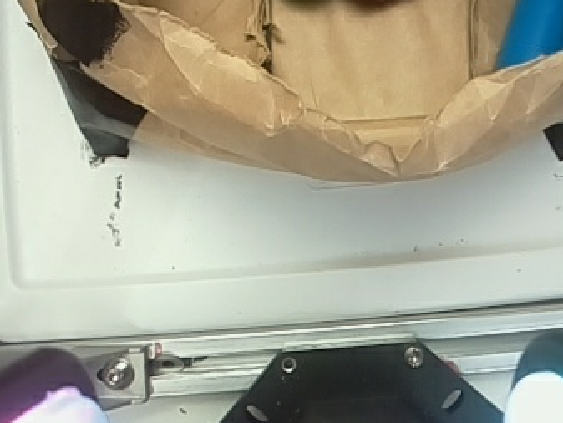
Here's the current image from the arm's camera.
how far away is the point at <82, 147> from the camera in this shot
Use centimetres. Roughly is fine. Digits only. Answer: 29
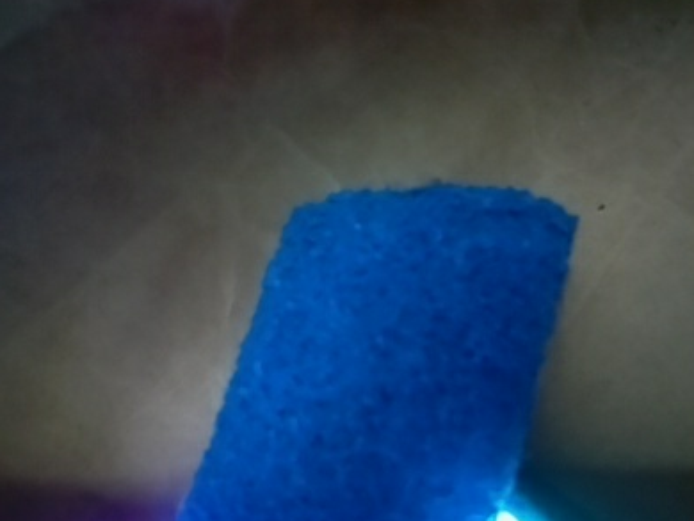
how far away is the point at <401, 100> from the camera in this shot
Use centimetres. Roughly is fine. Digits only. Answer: 8
